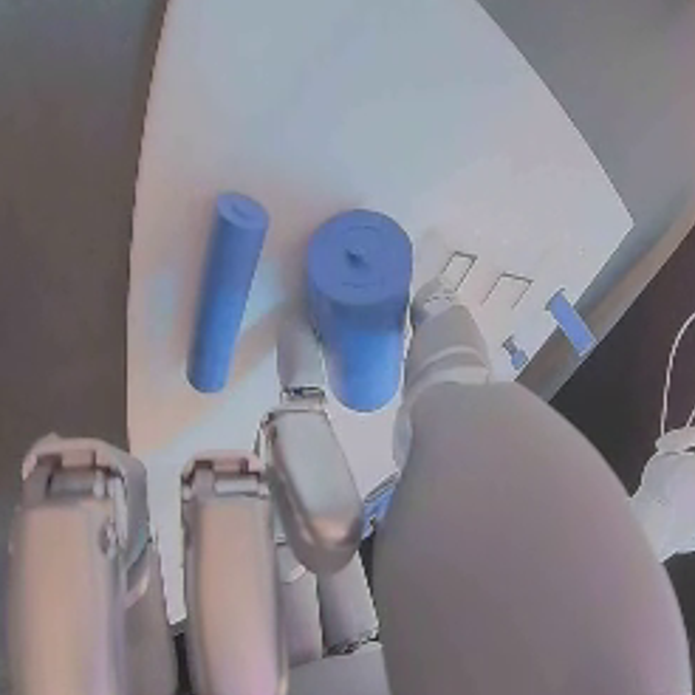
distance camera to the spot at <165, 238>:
94 millimetres
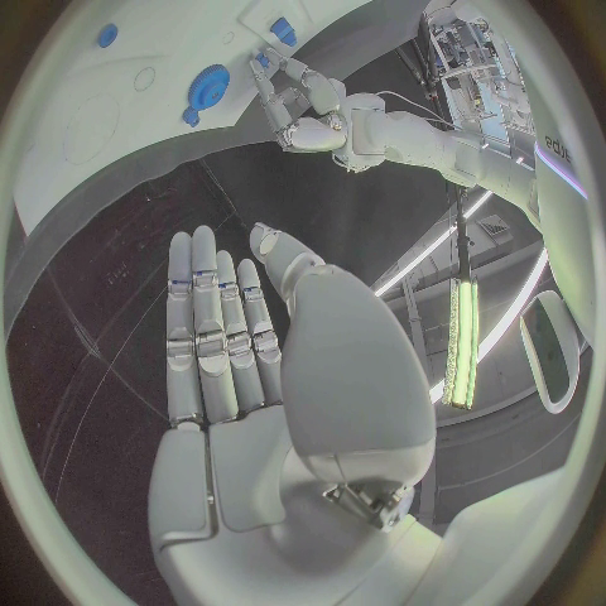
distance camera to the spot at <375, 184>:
803 millimetres
